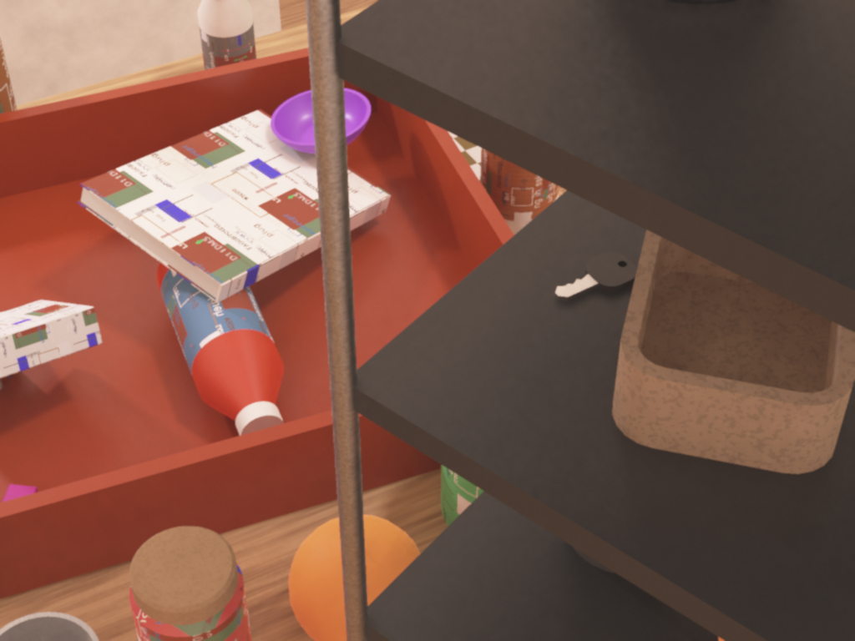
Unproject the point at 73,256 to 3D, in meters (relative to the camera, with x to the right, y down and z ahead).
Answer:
(-0.274, -0.049, 1.179)

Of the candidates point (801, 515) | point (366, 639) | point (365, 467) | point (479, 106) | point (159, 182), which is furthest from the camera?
point (159, 182)

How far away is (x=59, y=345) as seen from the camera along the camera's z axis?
1015mm

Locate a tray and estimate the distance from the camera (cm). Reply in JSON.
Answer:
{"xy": [730, 343], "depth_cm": 62.9}

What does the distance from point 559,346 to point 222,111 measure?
68.4 cm

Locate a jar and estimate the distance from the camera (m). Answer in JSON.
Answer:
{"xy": [188, 588], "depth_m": 0.782}

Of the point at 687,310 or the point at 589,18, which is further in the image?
the point at 687,310

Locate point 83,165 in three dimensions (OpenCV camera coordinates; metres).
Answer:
(-0.280, -0.126, 1.237)

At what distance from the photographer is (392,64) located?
490 mm

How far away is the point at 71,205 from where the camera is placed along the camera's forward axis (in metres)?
1.222

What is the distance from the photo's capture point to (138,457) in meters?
1.034

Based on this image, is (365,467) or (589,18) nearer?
(589,18)

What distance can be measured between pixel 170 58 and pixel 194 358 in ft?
2.617

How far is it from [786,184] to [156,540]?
462 mm

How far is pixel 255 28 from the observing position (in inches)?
70.20

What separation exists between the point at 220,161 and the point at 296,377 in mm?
188

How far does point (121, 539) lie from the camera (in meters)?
0.960

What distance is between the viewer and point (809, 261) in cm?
42.3

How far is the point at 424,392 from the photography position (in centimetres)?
61.3
